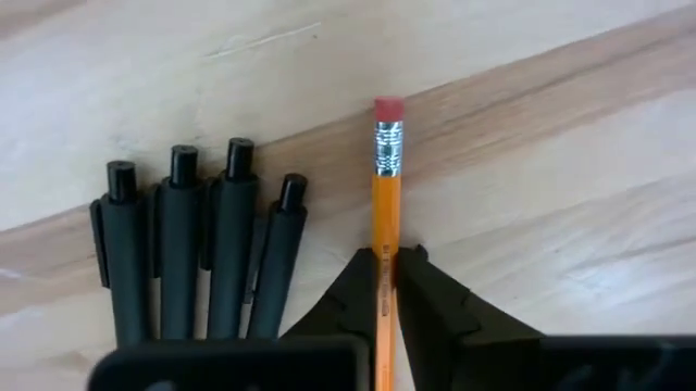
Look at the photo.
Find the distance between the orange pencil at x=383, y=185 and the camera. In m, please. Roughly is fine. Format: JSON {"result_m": 0.08}
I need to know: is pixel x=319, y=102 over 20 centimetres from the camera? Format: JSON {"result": false}
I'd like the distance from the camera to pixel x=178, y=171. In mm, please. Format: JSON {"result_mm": 72}
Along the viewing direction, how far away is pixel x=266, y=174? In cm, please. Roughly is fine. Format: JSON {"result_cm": 8}
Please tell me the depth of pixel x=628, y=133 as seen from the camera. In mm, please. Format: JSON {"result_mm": 83}
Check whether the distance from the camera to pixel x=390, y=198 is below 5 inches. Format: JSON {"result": true}
